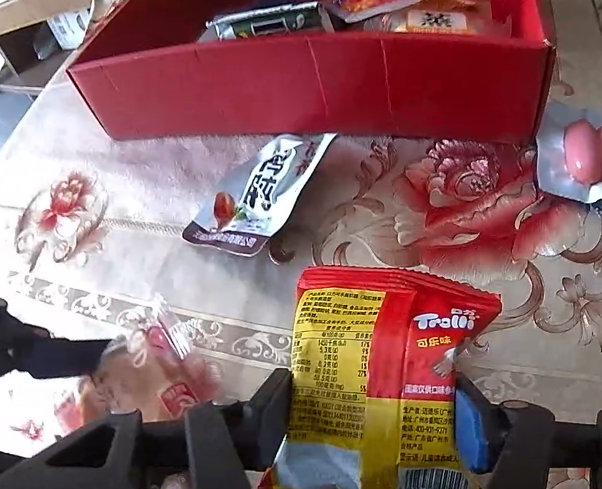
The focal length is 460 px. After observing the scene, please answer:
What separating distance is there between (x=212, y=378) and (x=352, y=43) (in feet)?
0.55

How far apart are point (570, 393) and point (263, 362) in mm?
135

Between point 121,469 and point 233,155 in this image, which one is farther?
point 233,155

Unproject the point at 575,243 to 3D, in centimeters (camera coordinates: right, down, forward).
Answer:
(13.1, -0.2, 19.4)

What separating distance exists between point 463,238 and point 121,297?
0.18 meters

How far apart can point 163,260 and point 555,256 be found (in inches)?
7.91

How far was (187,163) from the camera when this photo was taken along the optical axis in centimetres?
28.2

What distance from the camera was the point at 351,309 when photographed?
0.14m

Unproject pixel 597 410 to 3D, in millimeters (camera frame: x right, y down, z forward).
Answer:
(121, 68, 153)

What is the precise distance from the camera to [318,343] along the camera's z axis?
139 mm

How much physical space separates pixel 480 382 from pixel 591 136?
14.5cm

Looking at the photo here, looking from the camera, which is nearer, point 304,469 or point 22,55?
point 304,469

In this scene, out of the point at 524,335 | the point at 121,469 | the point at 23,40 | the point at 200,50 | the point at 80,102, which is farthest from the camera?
the point at 23,40

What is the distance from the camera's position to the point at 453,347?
0.12 metres

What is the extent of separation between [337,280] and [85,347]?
121 millimetres

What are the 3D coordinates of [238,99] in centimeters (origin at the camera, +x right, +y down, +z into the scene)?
(-3.8, -8.3, 25.7)

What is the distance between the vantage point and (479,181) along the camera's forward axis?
8.88 inches

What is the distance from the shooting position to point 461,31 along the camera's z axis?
22.9 centimetres

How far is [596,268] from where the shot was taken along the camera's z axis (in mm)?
185

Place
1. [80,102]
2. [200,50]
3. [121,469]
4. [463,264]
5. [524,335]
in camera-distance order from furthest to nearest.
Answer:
1. [80,102]
2. [200,50]
3. [463,264]
4. [524,335]
5. [121,469]

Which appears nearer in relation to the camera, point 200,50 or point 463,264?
point 463,264

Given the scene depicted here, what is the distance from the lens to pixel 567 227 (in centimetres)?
19.9

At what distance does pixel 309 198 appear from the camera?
245 millimetres
